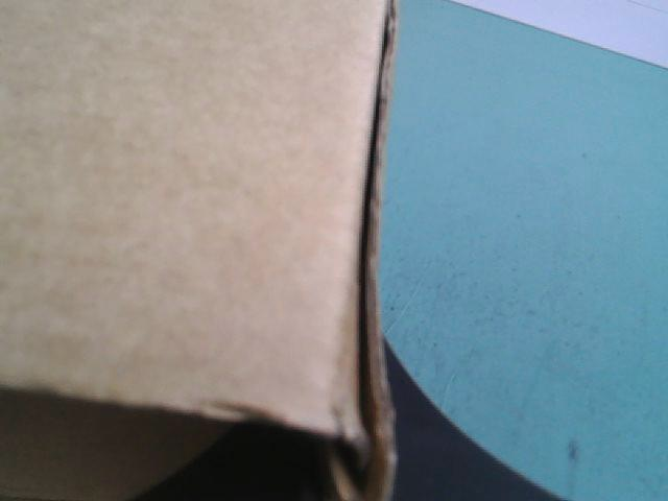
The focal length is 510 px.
camera range to the point at (531, 397) = 293 millimeters.
the point at (621, 303) distance to camera = 336 millimeters.
viewer distance to the point at (493, 28) = 472 millimeters.
the point at (585, 312) vs the point at (557, 437) nearer camera = The point at (557, 437).
the point at (411, 36) distance from viewpoint = 450 millimeters.
depth at the point at (467, 335) = 306 millimeters.
